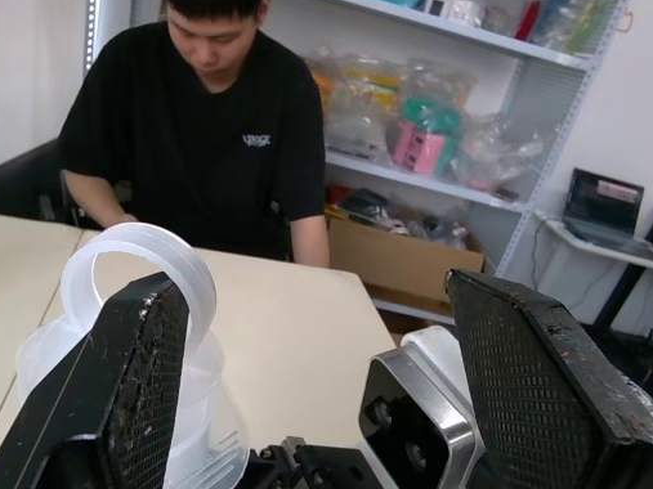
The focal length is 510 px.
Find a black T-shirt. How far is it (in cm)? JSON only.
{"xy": [211, 161], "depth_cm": 99.0}
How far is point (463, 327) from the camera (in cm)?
10.0
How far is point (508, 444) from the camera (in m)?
0.08
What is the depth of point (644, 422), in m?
0.06
